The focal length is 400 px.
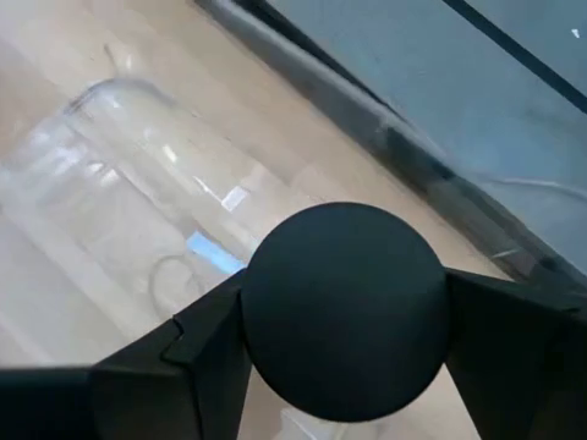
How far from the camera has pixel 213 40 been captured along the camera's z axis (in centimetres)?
24.4

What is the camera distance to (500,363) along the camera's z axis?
70mm

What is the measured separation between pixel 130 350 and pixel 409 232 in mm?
60

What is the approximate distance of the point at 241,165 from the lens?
22.2 cm

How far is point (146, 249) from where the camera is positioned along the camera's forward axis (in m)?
0.201

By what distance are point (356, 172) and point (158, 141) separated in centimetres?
11.2

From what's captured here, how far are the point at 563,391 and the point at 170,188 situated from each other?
19.3 centimetres

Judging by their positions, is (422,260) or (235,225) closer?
(422,260)

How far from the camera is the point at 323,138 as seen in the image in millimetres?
234

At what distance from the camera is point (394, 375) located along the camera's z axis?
79 millimetres

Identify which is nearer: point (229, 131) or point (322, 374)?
point (322, 374)

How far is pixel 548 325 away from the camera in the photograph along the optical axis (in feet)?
0.202

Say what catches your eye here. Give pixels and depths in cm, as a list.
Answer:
- round black cap (274, 320): 8.3 cm

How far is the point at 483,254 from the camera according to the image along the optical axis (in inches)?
8.86

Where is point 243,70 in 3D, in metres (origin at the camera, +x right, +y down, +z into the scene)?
(-0.030, -0.090, 0.240)

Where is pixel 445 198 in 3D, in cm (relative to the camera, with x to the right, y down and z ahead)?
(8.9, -1.3, 22.8)

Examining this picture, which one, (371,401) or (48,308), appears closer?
(371,401)

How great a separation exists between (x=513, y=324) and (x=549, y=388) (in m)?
0.012
